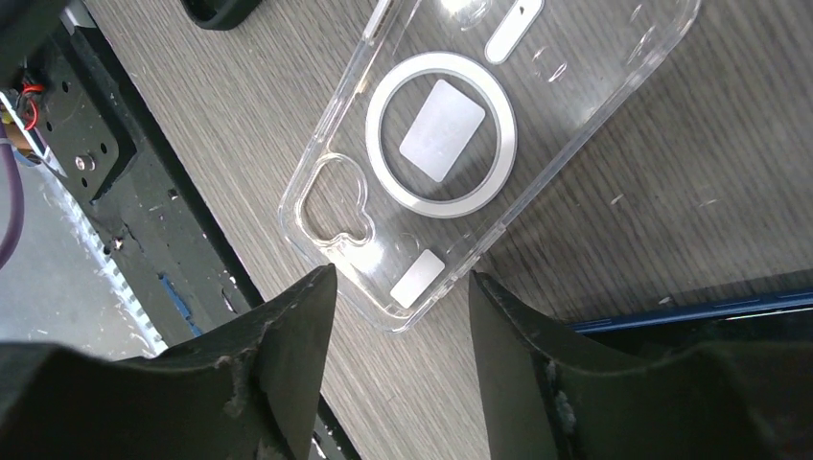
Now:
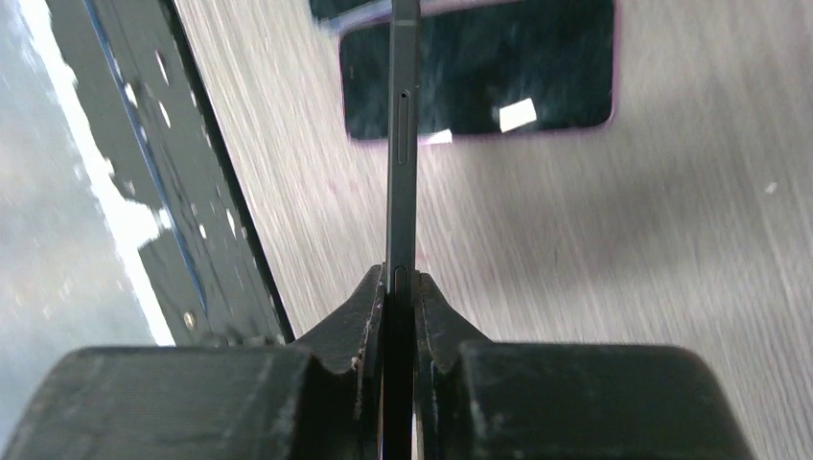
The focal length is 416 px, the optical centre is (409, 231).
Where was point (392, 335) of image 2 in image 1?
moved
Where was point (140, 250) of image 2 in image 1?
out of view
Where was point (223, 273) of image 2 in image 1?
out of view
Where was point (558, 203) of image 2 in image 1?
out of view
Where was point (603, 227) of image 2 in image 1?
out of view
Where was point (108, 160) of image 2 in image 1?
out of view
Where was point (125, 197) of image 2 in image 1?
out of view
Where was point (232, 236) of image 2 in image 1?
out of view
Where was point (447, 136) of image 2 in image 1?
out of view
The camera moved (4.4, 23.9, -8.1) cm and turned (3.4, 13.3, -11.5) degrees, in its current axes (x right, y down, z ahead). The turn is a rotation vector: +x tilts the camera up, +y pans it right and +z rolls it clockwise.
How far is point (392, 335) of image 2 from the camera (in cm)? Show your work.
Same point in image 1: it moved, so can't triangulate
Depth ≈ 10.7 cm
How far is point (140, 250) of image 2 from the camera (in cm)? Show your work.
Same point in image 1: out of view, so can't triangulate
Depth ≈ 33.0 cm
